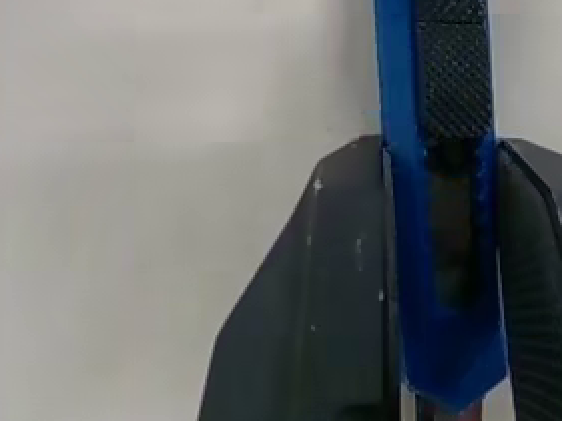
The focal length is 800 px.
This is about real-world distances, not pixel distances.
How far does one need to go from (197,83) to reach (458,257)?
0.147 feet

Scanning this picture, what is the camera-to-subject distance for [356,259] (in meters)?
0.070

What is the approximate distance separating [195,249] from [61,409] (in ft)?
0.084

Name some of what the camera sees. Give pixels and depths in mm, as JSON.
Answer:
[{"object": "cutter", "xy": [426, 31], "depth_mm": 93}]

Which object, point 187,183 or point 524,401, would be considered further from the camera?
point 187,183

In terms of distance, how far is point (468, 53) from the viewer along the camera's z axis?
0.094 metres

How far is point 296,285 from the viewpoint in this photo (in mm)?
70

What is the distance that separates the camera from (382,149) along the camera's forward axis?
9.1 centimetres

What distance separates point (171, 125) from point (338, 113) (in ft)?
0.075

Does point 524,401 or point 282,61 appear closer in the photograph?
point 524,401

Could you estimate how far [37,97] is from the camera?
4.44 inches

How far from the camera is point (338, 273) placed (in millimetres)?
69

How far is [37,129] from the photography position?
0.368 ft

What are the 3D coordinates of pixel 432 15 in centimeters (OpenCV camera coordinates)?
(1.8, -2.4, 9.3)

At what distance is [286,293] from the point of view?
70 millimetres

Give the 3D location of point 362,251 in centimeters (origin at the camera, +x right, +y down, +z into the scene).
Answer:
(0.7, 0.4, 7.1)

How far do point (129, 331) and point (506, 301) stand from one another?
0.049m
